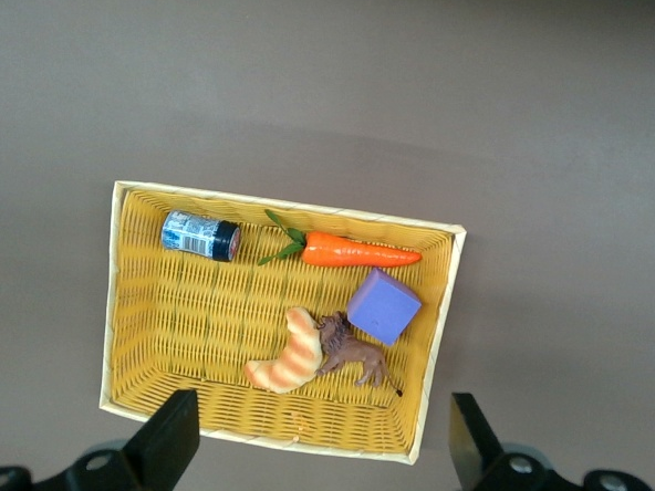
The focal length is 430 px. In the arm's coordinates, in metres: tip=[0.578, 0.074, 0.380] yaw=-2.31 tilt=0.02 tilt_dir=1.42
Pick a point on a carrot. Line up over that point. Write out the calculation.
Carrot: at (360, 250)
Where the gripper would land: (349, 259)
Offset right in the picture ≈ 0.013 m
Offset up in the picture ≈ 0.011 m
Picture right, in the arm's axes = (cos(yaw), sin(yaw)) = (cos(-2.31), sin(-2.31)) = (-0.674, -0.739)
Picture up, in the arm's axes = (-sin(yaw), cos(yaw)) = (0.739, -0.674)
Move = offset right * picture right + offset up * picture up = 0.013 * (-0.674, -0.739) + 0.011 * (0.739, -0.674) = (-0.001, -0.017) m
New position = tip + move = (0.578, 0.074) + (-0.001, -0.017) = (0.577, 0.057) m
Distance to move = sqrt((-0.001)^2 + (-0.017)^2) = 0.017 m
Lined up before the move (within 0.02 m)? 0.017 < 0.02, so yes
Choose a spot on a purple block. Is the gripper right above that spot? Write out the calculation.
Purple block: at (384, 306)
Where the gripper would land: (349, 259)
Offset right in the picture ≈ 0.039 m
Offset up in the picture ≈ -0.049 m
Picture right, in the arm's axes = (cos(yaw), sin(yaw)) = (cos(-2.31), sin(-2.31)) = (-0.674, -0.739)
Picture up, in the arm's axes = (-sin(yaw), cos(yaw)) = (0.739, -0.674)
Move = offset right * picture right + offset up * picture up = 0.039 * (-0.674, -0.739) + (-0.049) * (0.739, -0.674) = (-0.062, 0.004) m
New position = tip + move = (0.578, 0.074) + (-0.062, 0.004) = (0.516, 0.078) m
Distance to move = sqrt((-0.062)^2 + 0.004^2) = 0.062 m
Lined up (within 0.02 m)? 0.062 >= 0.02, so no
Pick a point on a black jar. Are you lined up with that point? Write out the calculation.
Black jar: at (200, 233)
Where the gripper would land: (349, 259)
Offset right in the picture ≈ -0.167 m
Offset up in the picture ≈ 0.035 m
Picture right, in the arm's axes = (cos(yaw), sin(yaw)) = (cos(-2.31), sin(-2.31)) = (-0.674, -0.739)
Picture up, in the arm's axes = (-sin(yaw), cos(yaw)) = (0.739, -0.674)
Move = offset right * picture right + offset up * picture up = -0.167 * (-0.674, -0.739) + 0.035 * (0.739, -0.674) = (0.138, 0.100) m
New position = tip + move = (0.578, 0.074) + (0.138, 0.100) = (0.716, 0.174) m
Distance to move = sqrt(0.138^2 + 0.100^2) = 0.170 m
Lined up (within 0.02 m)? 0.170 >= 0.02, so no
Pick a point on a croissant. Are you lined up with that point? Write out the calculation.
Croissant: at (287, 353)
Where the gripper would land: (349, 259)
Offset right in the picture ≈ -0.078 m
Offset up in the picture ≈ -0.117 m
Picture right, in the arm's axes = (cos(yaw), sin(yaw)) = (cos(-2.31), sin(-2.31)) = (-0.674, -0.739)
Picture up, in the arm's axes = (-sin(yaw), cos(yaw)) = (0.739, -0.674)
Move = offset right * picture right + offset up * picture up = -0.078 * (-0.674, -0.739) + (-0.117) * (0.739, -0.674) = (-0.034, 0.137) m
New position = tip + move = (0.578, 0.074) + (-0.034, 0.137) = (0.544, 0.211) m
Distance to move = sqrt((-0.034)^2 + 0.137^2) = 0.141 m
Lined up (within 0.02 m)? 0.141 >= 0.02, so no
